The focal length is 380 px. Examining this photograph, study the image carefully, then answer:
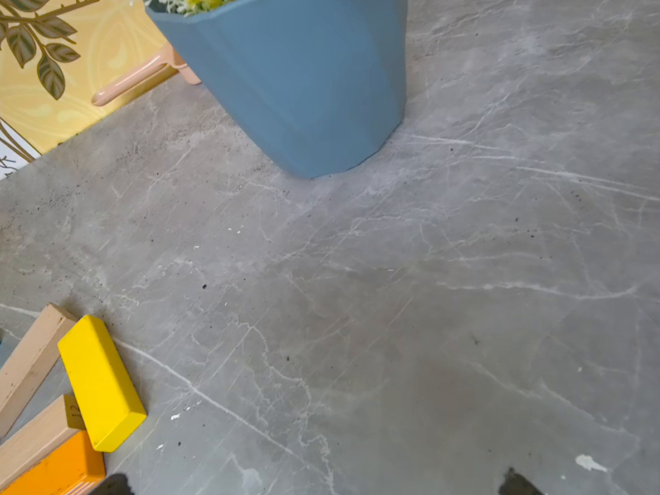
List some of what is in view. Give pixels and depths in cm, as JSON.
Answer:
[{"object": "yellow wooden block", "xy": [101, 381], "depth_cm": 22.9}]

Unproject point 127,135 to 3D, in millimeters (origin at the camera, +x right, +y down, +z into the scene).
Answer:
(-218, -111, 401)

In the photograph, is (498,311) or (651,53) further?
(651,53)

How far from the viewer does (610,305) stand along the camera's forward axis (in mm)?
183

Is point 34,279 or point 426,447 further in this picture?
point 34,279

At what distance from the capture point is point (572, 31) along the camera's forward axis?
0.274 m

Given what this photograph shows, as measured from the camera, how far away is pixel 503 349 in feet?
0.611

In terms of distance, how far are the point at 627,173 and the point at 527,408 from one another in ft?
0.430

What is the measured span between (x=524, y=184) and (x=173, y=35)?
0.203 m

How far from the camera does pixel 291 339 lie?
22.2 cm

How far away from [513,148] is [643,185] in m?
0.066

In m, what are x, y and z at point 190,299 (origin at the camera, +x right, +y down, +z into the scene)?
(-0.100, 0.036, 0.261)

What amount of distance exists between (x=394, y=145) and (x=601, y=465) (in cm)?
20.0

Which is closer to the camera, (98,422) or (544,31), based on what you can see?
(98,422)

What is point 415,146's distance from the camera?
26.5cm

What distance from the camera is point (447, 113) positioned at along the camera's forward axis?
10.66 inches

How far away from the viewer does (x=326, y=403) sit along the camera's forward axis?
197 millimetres

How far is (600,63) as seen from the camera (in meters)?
0.254
